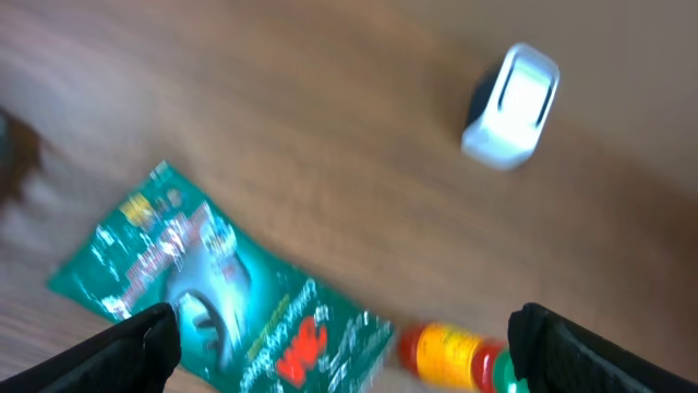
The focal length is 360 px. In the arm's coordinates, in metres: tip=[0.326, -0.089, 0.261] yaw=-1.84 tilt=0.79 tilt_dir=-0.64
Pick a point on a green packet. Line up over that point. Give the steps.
Green packet: at (277, 334)
Spot straight below the gripper: (251, 301)
Offset right in the picture ≈ 0.027 m
Offset up in the picture ≈ -0.031 m
Picture right, in the arm's axes = (cos(yaw), sin(yaw)) = (cos(-1.84), sin(-1.84)) = (-0.266, -0.964)
Picture up, in the arm's axes = (-sin(yaw), cos(yaw)) = (0.964, -0.266)
Move = offset right · picture right + offset up · picture up = 0.027 · (-0.266, -0.964) + (-0.031) · (0.964, -0.266) = (-0.037, -0.018) m
Goal = tip + move = (0.326, -0.089) + (-0.037, -0.018) = (0.289, -0.107) m
Length of the move = √((-0.037)² + (-0.018)²) = 0.041 m
Lined up to begin with (within 0.02 m)? 0.041 ≥ 0.02, so no
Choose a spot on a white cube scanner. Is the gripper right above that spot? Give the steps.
White cube scanner: at (515, 91)
Spot straight below the gripper: (251, 301)
Offset right in the picture ≈ 0.301 m
Offset up in the picture ≈ 0.259 m
Picture right, in the arm's axes = (cos(yaw), sin(yaw)) = (cos(-1.84), sin(-1.84)) = (-0.266, -0.964)
Picture up, in the arm's axes = (-sin(yaw), cos(yaw)) = (0.964, -0.266)
Move = offset right · picture right + offset up · picture up = 0.301 · (-0.266, -0.964) + 0.259 · (0.964, -0.266) = (0.170, -0.359) m
Goal = tip + move = (0.326, -0.089) + (0.170, -0.359) = (0.496, -0.448) m
Length of the move = √(0.170² + (-0.359)²) = 0.397 m
Lined up (within 0.02 m)? 0.397 ≥ 0.02, so no
